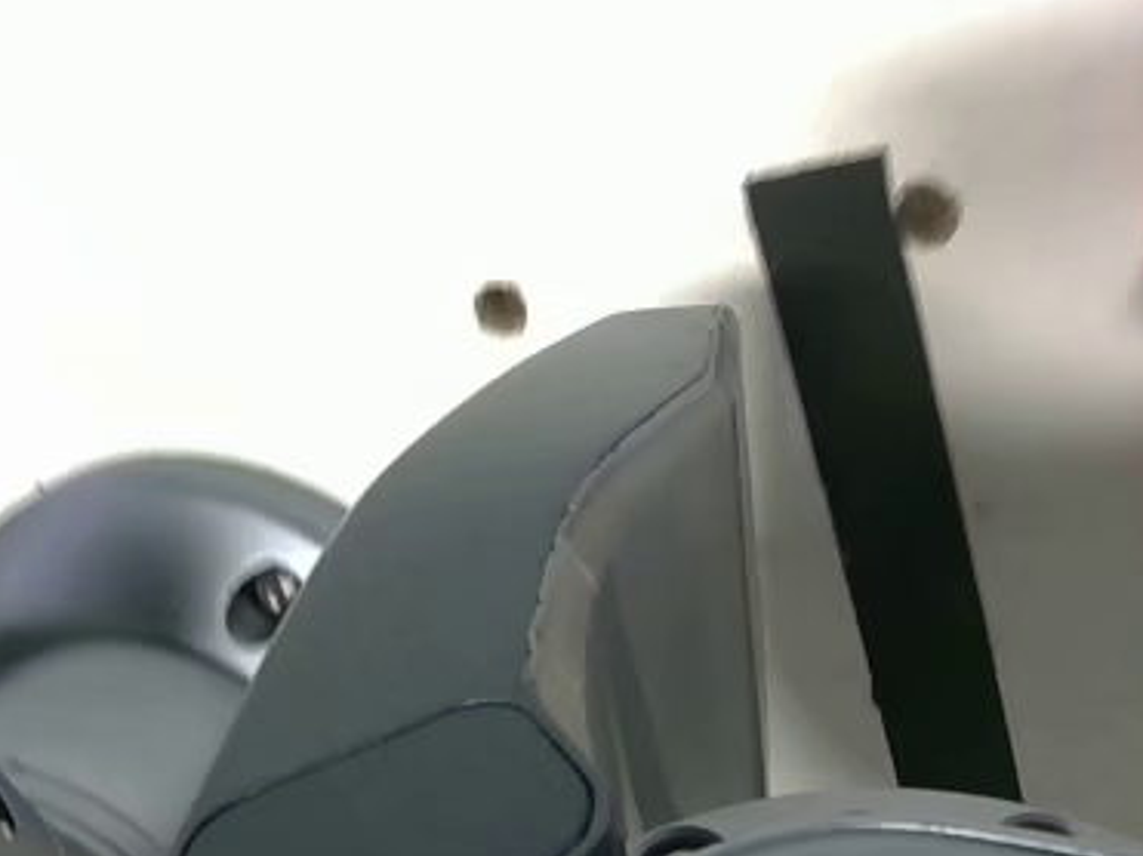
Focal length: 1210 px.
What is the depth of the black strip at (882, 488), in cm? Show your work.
Actual span ≈ 1.9 cm
Endpoints: (826, 501), (949, 474)
Apparent span = sqrt((949 - 826)^2 + (501 - 474)^2) = 126 px
Distance = focal length * actual span / apparent span = 1210 * 1.9 / 126 = 18.2 cm
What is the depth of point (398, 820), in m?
0.068
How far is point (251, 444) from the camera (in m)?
0.198
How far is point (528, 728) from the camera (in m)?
0.073
